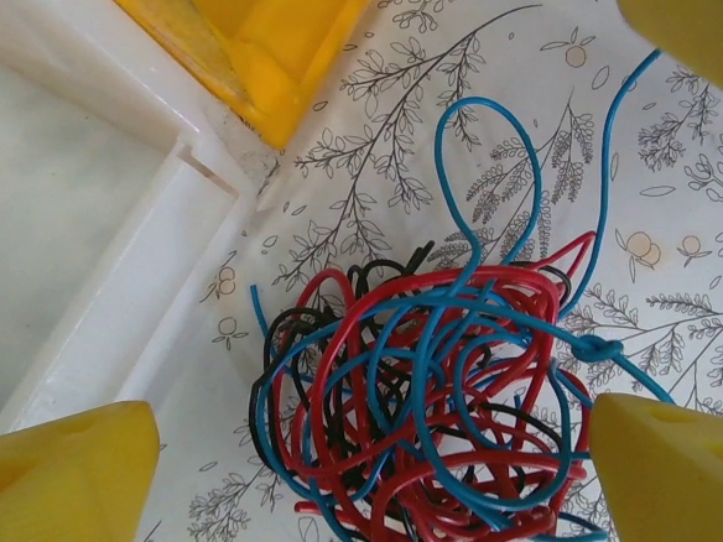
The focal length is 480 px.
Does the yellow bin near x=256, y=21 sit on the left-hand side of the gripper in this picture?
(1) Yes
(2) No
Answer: 1
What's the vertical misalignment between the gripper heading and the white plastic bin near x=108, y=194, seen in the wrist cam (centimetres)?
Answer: Up: 1.8cm.
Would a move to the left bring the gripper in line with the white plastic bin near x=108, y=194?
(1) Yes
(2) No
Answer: 1
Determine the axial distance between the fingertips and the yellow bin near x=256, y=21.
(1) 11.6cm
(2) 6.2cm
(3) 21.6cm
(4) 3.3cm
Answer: 2
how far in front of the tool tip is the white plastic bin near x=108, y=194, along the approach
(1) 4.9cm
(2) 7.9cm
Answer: 2
